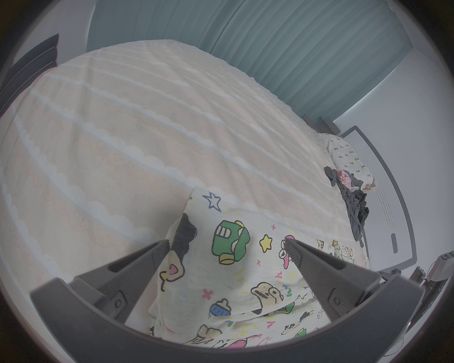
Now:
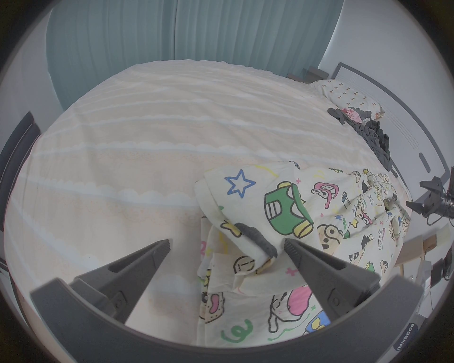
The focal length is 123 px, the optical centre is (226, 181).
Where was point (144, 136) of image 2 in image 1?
[137, 140]
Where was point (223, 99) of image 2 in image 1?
[236, 125]
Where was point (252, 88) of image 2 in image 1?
[268, 122]
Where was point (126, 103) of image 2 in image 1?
[138, 82]
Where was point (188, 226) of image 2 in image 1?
hidden
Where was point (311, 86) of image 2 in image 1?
[319, 136]
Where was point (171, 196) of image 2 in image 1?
[141, 232]
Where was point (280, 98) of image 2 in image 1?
[288, 143]
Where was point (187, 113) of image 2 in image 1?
[193, 128]
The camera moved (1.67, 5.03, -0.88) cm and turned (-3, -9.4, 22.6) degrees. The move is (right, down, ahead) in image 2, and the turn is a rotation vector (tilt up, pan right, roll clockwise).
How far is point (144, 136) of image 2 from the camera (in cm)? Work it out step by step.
Match in image 1: (137, 140)
Lens distortion: too large to triangulate
Depth ~ 15.8 cm
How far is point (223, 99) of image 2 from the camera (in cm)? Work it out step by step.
Match in image 1: (236, 125)
Lens distortion: too large to triangulate
Depth ~ 26.2 cm
